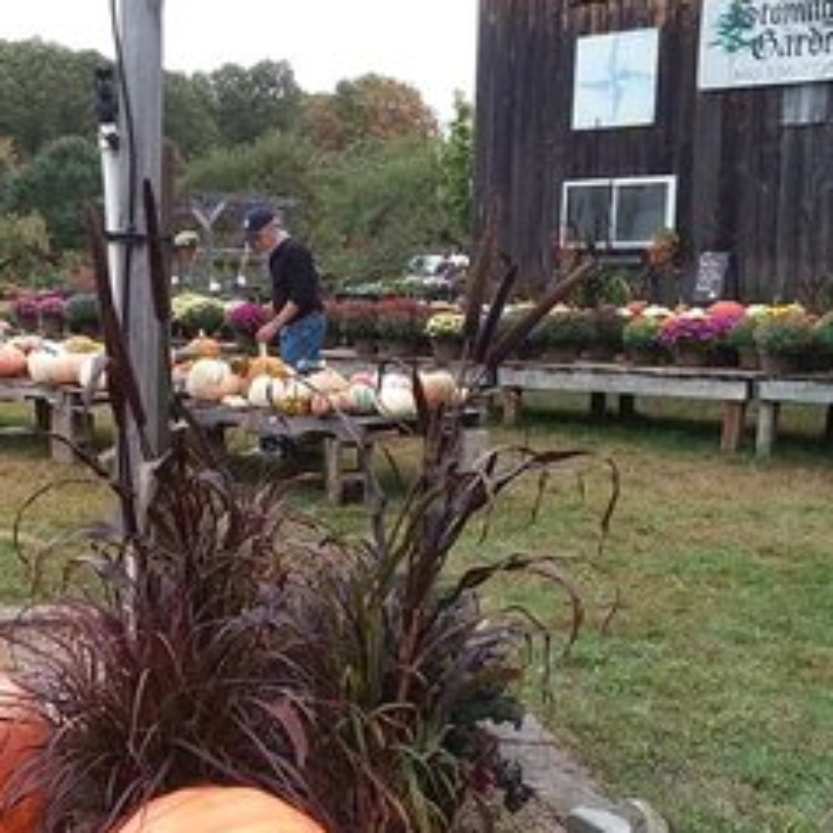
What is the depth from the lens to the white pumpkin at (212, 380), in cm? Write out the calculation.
Edge pixels: (184, 381), (241, 381)
Actual size across the view ≈ 32.8 cm
Size in the image = 241 − 184 = 57 px
Focal length ≈ 1490 px
Distance from the camera = focal length × actual size ÷ size in the image = 1490 × 32.8 ÷ 57 = 857.4 cm
